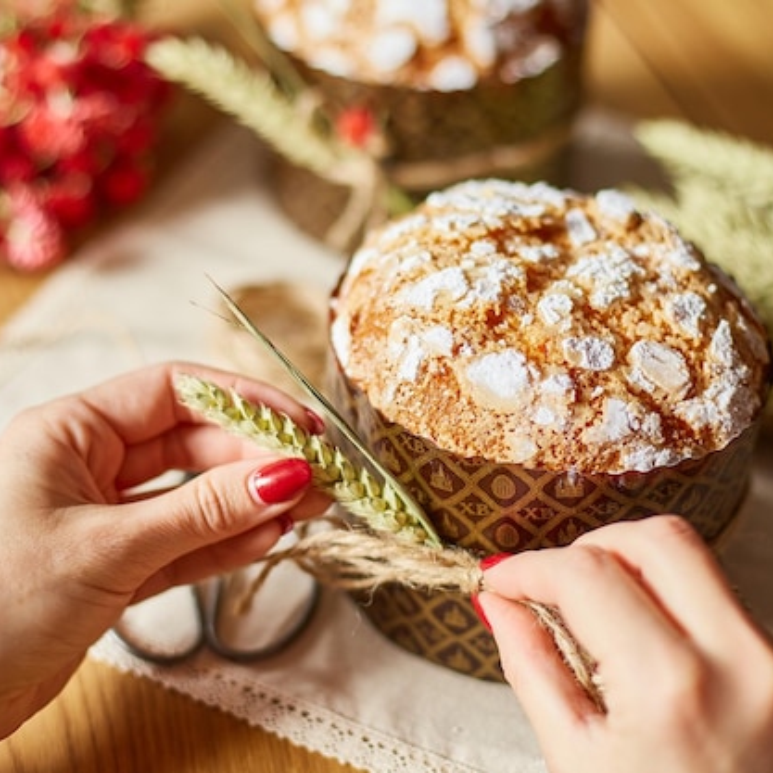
Measured end to end, the golden brown crust @ <547, 332> is approximately 13.2 cm.
For the scissors, the width is 7.0 cm.
Along its longest axis, the patterned cake wrapper @ <519, 518> measures 12.3 cm.
